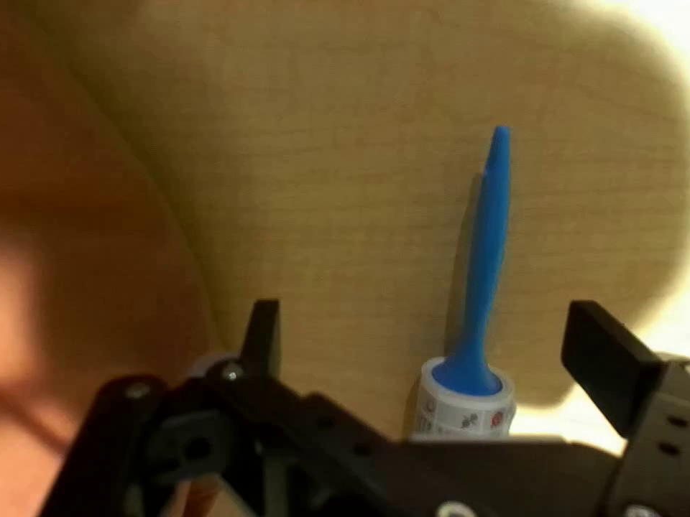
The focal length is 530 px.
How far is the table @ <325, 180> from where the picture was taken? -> 18.3cm
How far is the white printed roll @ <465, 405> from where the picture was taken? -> 18.1cm
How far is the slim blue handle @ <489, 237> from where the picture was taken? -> 18.6cm
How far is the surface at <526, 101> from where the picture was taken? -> 18.3cm
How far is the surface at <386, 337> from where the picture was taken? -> 20.3cm
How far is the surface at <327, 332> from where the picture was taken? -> 20.0cm
